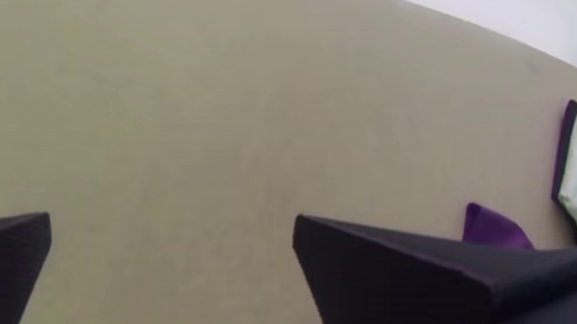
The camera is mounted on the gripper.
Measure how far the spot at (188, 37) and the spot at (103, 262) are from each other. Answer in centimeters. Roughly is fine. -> 19 cm
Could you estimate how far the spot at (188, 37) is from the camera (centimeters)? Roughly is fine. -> 32 cm
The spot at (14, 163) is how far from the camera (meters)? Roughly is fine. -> 0.23 m
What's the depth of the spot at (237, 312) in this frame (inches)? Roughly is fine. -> 11 in
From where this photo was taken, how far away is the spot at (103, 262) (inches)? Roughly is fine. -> 10 in
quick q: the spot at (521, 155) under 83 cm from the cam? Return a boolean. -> true
